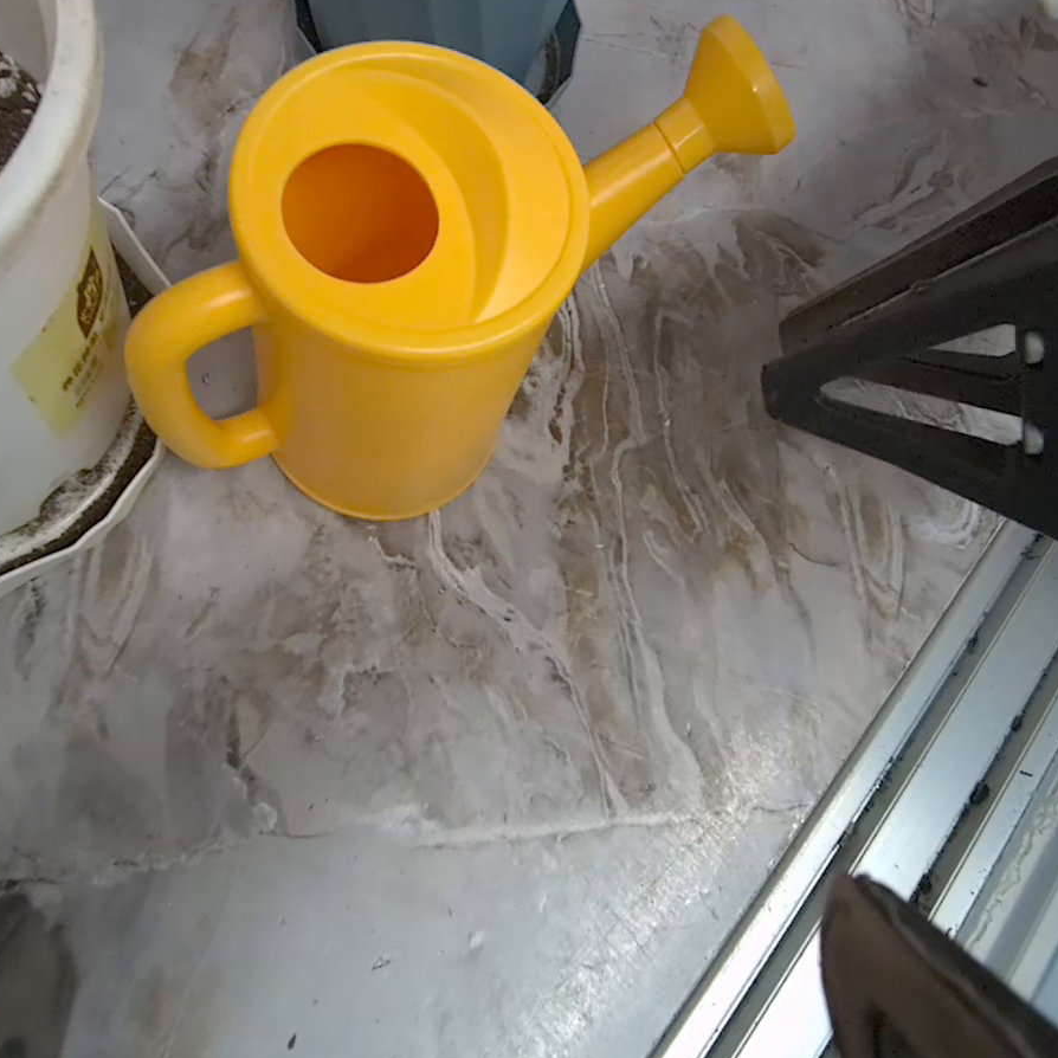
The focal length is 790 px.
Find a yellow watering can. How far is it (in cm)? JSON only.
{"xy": [421, 214], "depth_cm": 21.1}
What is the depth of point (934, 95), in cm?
42.9
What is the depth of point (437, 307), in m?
0.196
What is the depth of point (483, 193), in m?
0.206
